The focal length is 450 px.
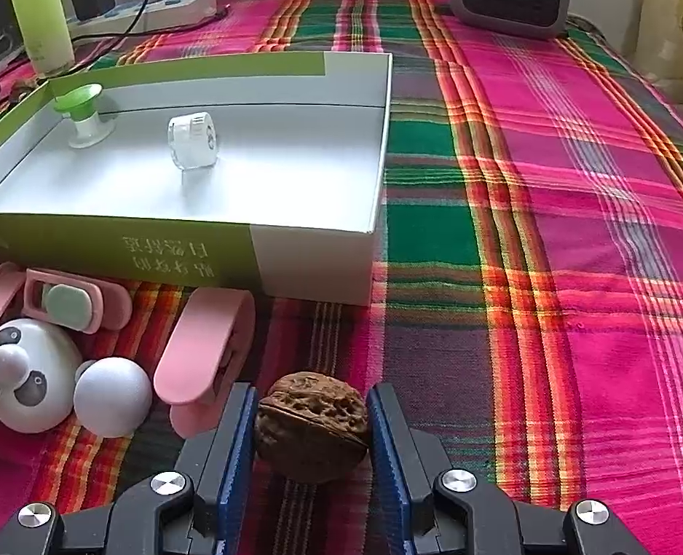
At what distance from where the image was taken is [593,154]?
0.228 metres

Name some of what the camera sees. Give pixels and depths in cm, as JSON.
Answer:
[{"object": "walnut", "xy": [311, 423], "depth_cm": 10.5}]

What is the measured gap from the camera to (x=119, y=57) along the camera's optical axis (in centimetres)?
35.7

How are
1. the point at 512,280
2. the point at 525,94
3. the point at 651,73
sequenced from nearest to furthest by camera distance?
1. the point at 512,280
2. the point at 525,94
3. the point at 651,73

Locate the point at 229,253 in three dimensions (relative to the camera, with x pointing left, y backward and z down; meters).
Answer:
(0.037, -0.146, -0.008)

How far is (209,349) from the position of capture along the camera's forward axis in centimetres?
12.3

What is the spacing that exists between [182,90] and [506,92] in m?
0.214

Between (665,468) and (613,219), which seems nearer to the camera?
(665,468)

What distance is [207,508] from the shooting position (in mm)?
71

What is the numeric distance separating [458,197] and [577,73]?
0.750 ft

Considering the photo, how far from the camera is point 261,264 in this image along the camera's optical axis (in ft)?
0.485

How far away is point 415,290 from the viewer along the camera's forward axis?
6.43 inches

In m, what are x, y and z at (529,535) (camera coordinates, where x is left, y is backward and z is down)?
(-0.036, -0.068, 0.047)

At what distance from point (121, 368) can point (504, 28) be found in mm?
424

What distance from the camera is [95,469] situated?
11.8 cm

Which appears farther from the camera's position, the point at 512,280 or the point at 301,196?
the point at 301,196

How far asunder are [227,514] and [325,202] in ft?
0.475

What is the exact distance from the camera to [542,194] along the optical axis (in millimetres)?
198
